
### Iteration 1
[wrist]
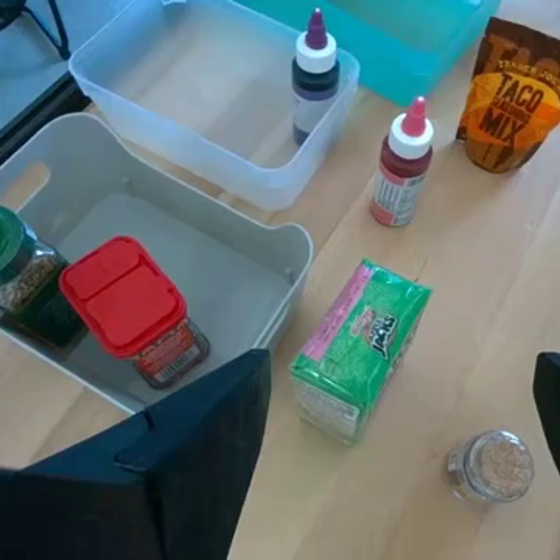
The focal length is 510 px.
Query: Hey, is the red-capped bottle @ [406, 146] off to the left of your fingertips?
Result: Nope
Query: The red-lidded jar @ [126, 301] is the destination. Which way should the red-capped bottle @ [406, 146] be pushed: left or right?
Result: Left

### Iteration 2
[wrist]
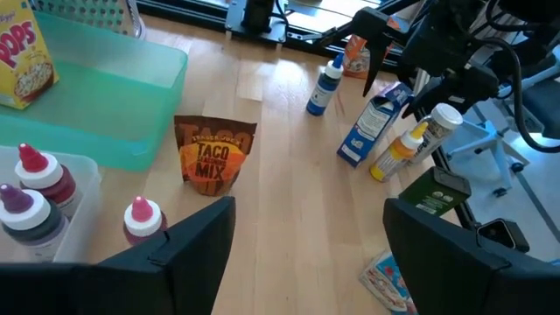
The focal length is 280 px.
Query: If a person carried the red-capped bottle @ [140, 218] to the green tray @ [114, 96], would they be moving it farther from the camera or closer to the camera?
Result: Farther
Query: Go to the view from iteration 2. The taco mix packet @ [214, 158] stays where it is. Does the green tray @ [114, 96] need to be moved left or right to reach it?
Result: Right
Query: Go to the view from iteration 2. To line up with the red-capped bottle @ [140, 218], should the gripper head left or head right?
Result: Left
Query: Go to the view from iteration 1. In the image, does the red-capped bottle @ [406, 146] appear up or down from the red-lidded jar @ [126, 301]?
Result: Up
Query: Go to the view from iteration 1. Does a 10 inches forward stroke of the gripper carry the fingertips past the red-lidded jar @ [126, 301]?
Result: Yep
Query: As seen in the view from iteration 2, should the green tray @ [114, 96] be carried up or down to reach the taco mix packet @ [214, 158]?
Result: Down
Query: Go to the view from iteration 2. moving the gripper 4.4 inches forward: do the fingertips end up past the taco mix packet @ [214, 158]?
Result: Nope
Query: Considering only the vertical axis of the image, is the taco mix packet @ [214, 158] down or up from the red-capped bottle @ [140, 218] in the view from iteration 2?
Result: Up
